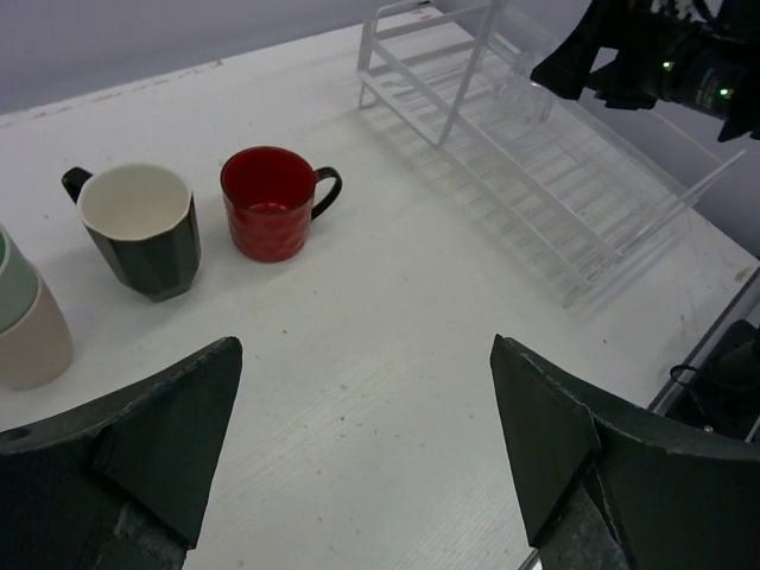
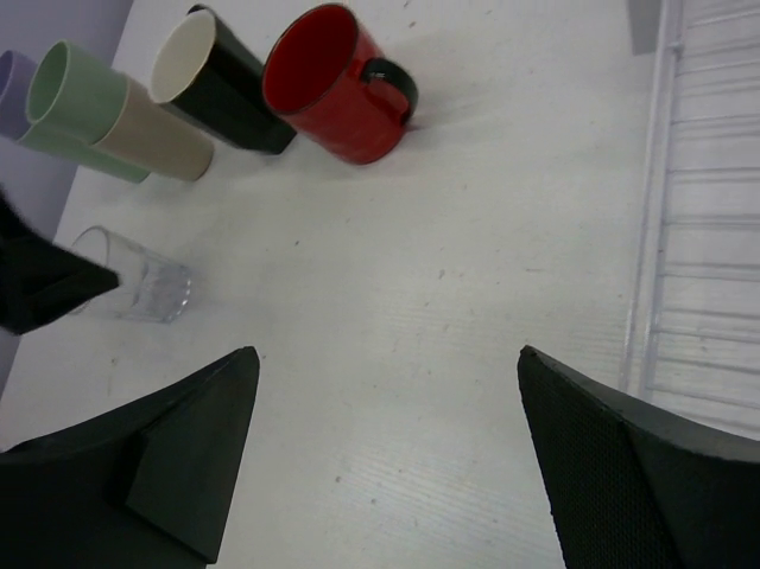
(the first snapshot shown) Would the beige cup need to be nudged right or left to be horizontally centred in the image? right
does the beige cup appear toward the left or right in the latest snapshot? left
